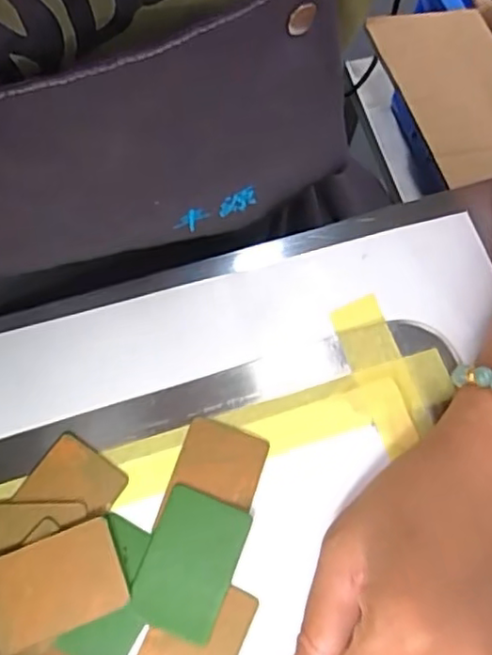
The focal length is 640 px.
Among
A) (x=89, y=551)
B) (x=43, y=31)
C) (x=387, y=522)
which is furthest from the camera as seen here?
(x=89, y=551)

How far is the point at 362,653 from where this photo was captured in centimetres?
20.4

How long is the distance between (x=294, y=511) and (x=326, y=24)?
192 mm

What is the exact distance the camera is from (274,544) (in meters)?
0.264

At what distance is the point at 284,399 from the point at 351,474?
0.042m

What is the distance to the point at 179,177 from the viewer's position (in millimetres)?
247

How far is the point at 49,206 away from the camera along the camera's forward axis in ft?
0.760

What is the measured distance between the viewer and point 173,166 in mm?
241

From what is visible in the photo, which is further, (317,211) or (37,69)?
(317,211)

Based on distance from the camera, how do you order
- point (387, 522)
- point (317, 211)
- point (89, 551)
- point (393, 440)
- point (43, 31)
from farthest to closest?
point (317, 211) > point (393, 440) > point (89, 551) > point (387, 522) > point (43, 31)

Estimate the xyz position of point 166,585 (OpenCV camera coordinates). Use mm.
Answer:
(-31, 101, 256)

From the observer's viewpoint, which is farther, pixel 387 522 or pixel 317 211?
pixel 317 211

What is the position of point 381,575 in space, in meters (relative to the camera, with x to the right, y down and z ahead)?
(0.043, 0.080, 0.212)

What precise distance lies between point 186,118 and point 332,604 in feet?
0.596

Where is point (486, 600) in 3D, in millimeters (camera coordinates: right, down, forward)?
(74, 84, 205)

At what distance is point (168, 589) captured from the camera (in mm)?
255

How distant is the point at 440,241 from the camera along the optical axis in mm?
312

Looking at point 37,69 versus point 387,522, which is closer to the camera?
point 37,69

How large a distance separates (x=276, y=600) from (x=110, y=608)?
6.4 cm

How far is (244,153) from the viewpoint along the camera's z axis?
25.1cm

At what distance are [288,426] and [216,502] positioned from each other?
44 millimetres

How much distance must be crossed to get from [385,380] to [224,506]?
0.090 metres

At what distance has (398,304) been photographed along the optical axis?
300 mm
